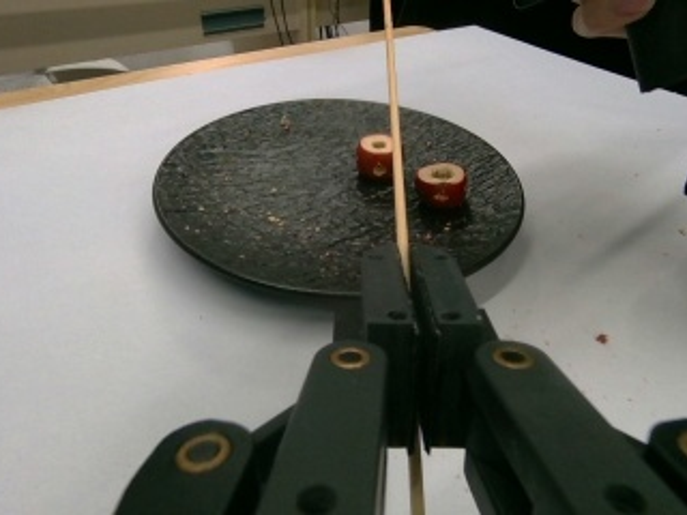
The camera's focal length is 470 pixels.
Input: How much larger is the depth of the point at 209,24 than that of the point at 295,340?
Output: 110.4 centimetres
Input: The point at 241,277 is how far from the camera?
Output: 20.1 centimetres
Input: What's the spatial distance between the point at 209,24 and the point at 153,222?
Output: 124.8 centimetres
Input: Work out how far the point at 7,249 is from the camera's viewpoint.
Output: 24.4 centimetres
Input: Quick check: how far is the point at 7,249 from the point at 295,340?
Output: 16.2 centimetres
